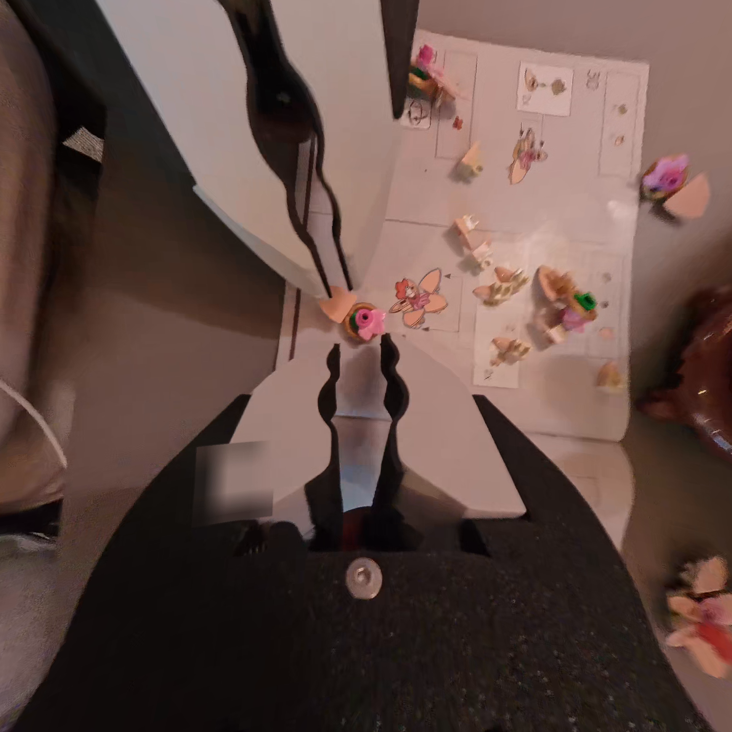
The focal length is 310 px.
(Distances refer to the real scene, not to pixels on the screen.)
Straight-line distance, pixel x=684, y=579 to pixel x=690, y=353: 12 centimetres.
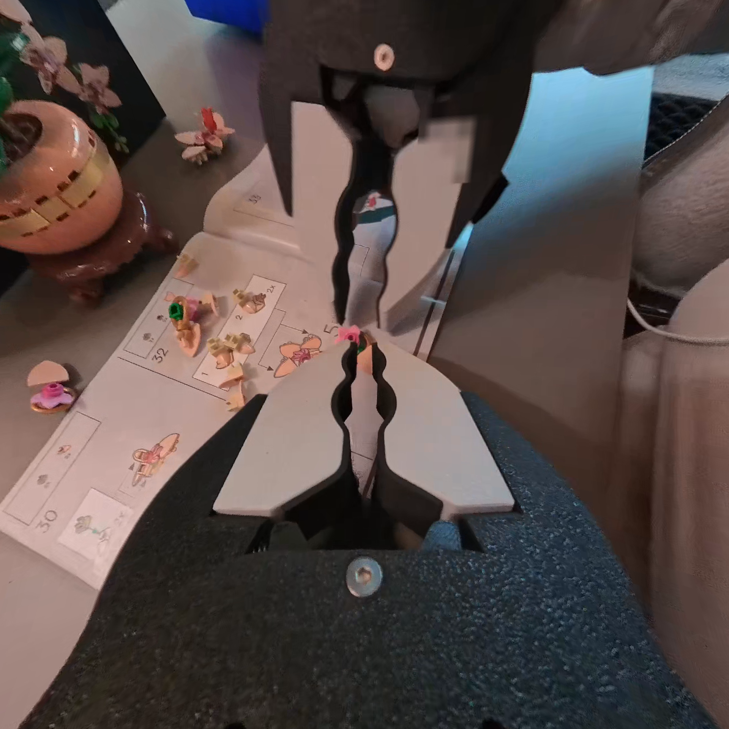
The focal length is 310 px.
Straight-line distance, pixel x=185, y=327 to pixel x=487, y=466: 17 centimetres.
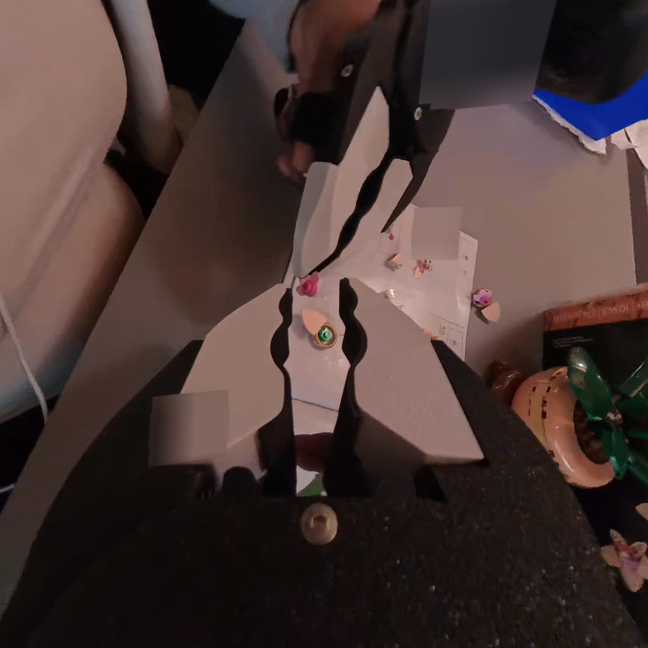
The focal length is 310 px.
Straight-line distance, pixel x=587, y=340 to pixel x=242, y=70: 38 centimetres.
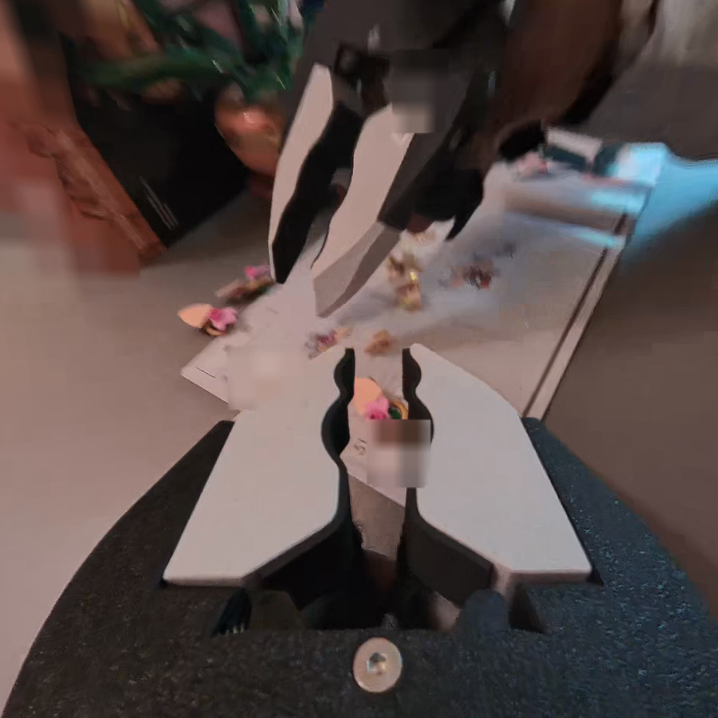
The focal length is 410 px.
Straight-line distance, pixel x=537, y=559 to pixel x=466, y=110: 14 centimetres.
